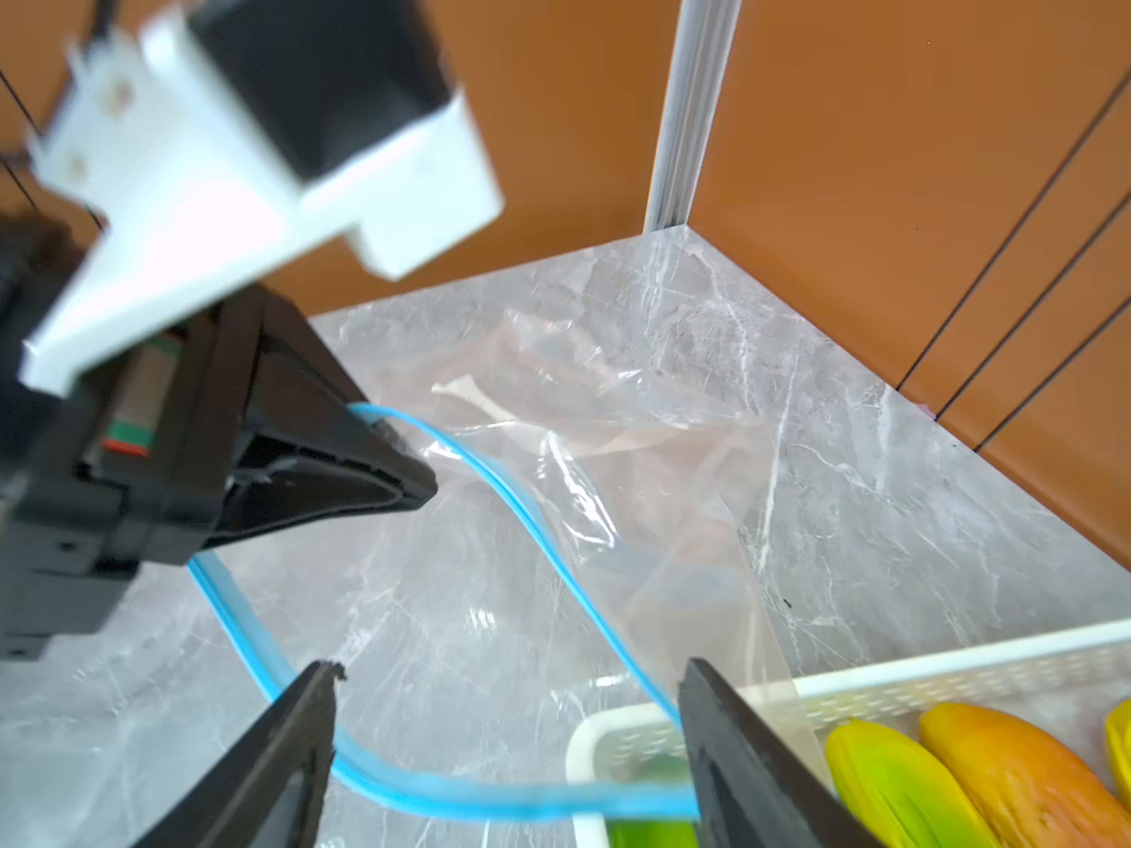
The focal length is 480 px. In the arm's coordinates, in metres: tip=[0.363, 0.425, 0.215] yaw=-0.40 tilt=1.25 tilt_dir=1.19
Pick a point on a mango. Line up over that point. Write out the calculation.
Mango: at (1035, 790)
Spot straight below the gripper: (522, 826)
Gap right in the image ≈ 0.214 m
Gap up in the image ≈ 0.008 m
Image right, in the arm's axes = (cos(yaw), sin(yaw)) = (cos(-0.40), sin(-0.40)) = (0.921, -0.389)
Image up, in the arm's axes = (-sin(yaw), cos(yaw)) = (0.389, 0.921)
Move = gap right × image right + gap up × image up = 0.214 × (0.921, -0.389) + 0.008 × (0.389, 0.921) = (0.200, -0.076) m
New position = tip + move = (0.363, 0.425) + (0.200, -0.076) = (0.563, 0.349) m
Length of the move = √(0.200² + (-0.076)²) = 0.214 m
Already lined up (within 0.02 m)? 0.214 ≥ 0.02, so no
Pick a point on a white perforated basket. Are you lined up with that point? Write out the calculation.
White perforated basket: at (1058, 678)
Spot straight below the gripper: (522, 826)
Gap right in the image ≈ 0.254 m
Gap up in the image ≈ 0.048 m
Image right, in the arm's axes = (cos(yaw), sin(yaw)) = (cos(-0.40), sin(-0.40)) = (0.921, -0.389)
Image up, in the arm's axes = (-sin(yaw), cos(yaw)) = (0.389, 0.921)
Move = gap right × image right + gap up × image up = 0.254 × (0.921, -0.389) + 0.048 × (0.389, 0.921) = (0.253, -0.055) m
New position = tip + move = (0.363, 0.425) + (0.253, -0.055) = (0.616, 0.370) m
Length of the move = √(0.253² + (-0.055)²) = 0.259 m
Lined up (within 0.02 m)? 0.259 ≥ 0.02, so no
